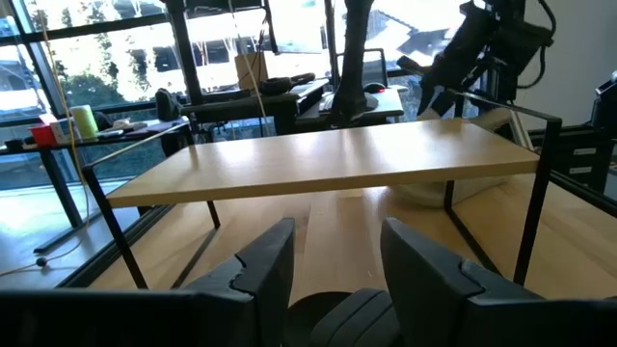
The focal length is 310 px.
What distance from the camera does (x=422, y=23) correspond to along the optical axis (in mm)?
2723

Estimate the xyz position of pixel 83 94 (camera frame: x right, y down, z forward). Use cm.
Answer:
(-215.7, -77.2, 292.0)

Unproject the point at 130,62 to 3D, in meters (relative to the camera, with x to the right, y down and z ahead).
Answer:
(-1.652, -1.045, 2.825)

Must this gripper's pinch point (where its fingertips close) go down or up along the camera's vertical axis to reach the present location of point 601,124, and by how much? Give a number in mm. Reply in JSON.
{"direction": "up", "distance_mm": 132}

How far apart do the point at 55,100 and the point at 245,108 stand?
2910 mm

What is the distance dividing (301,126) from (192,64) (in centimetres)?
49.6

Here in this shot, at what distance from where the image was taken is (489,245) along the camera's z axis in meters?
0.389

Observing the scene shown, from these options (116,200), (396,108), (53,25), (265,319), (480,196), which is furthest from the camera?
(53,25)

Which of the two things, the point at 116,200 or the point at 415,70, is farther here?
the point at 415,70

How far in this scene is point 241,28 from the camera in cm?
115.4

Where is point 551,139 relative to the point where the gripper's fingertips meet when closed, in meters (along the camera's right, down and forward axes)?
(0.182, -0.049, 0.138)

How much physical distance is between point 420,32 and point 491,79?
2396 millimetres

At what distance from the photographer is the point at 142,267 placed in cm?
44.3

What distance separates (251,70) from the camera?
1.164 meters

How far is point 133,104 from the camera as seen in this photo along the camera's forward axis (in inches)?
115.15

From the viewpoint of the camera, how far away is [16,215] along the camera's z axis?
10.048ft

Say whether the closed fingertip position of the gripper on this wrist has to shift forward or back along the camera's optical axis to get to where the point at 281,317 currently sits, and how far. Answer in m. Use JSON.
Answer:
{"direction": "back", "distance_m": 0.028}

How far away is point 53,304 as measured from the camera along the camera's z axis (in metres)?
0.034

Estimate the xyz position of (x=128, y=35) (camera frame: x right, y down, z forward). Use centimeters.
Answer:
(-163.6, -126.5, 276.5)

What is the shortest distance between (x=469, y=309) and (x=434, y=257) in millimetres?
18

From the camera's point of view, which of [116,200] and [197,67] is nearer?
[116,200]

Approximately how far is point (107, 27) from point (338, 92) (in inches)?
118.45

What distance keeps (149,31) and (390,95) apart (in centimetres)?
249.9

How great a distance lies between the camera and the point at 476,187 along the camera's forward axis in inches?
21.04

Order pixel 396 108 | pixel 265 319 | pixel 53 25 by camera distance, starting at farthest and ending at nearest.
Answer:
pixel 53 25, pixel 396 108, pixel 265 319

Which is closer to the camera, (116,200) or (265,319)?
(265,319)

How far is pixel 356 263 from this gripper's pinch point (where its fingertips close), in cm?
30.2
